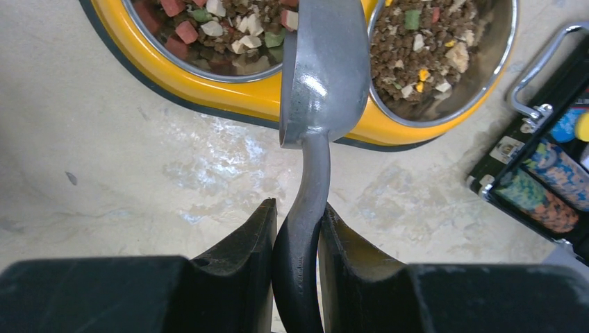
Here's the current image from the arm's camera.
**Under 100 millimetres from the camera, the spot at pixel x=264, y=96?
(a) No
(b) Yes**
(a) No

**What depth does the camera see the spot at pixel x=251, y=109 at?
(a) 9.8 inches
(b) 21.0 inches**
(a) 9.8 inches

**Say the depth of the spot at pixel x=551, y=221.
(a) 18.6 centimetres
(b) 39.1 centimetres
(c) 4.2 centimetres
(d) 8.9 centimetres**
(b) 39.1 centimetres

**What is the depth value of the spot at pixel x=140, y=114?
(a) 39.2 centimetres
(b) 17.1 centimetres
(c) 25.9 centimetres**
(c) 25.9 centimetres

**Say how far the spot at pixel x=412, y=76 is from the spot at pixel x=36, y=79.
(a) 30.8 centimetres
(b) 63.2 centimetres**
(a) 30.8 centimetres

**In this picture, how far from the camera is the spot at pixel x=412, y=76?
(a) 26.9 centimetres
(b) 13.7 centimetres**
(a) 26.9 centimetres

